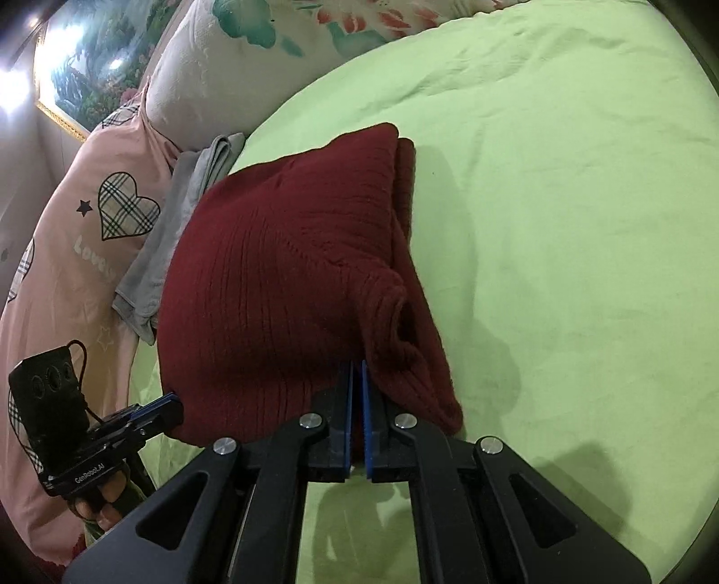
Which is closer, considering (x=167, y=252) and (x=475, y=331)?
(x=475, y=331)

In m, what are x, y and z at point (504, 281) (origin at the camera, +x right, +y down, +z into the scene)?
(0.069, -0.008, 0.116)

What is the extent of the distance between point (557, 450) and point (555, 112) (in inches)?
8.17

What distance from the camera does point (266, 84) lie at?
414 millimetres

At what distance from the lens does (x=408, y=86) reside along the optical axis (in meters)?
0.243

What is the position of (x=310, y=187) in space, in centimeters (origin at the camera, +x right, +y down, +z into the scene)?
(-2.8, -6.9, 16.2)

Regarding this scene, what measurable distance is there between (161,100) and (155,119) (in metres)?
0.077

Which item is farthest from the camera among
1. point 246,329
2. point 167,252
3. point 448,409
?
point 167,252

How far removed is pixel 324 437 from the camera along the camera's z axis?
75mm

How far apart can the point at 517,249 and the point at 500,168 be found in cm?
6.4

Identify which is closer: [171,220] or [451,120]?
[451,120]

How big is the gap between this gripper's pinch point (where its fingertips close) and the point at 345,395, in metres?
0.036

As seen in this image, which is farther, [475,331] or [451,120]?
[451,120]

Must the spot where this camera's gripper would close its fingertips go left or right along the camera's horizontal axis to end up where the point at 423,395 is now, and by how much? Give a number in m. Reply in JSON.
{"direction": "right", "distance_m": 0.023}

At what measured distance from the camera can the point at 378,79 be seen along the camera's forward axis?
28.1 cm

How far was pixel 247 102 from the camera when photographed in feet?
1.488

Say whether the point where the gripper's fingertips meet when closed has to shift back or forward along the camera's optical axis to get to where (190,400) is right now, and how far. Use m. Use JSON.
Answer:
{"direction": "forward", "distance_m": 0.025}

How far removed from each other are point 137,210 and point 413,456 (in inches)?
31.63

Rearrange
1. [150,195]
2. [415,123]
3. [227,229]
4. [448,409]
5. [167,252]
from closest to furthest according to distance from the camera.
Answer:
[448,409], [227,229], [415,123], [167,252], [150,195]

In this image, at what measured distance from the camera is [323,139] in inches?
11.88

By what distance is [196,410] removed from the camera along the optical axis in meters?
0.150

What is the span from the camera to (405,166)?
182mm

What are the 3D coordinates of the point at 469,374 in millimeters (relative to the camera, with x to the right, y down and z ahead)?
(49, 33, 110)

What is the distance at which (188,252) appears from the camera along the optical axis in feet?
0.647

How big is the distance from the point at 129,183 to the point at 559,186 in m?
0.841

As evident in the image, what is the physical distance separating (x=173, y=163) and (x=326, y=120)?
0.580 metres

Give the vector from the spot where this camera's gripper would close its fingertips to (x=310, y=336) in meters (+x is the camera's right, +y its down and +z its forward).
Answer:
(-0.021, -0.019, -0.007)
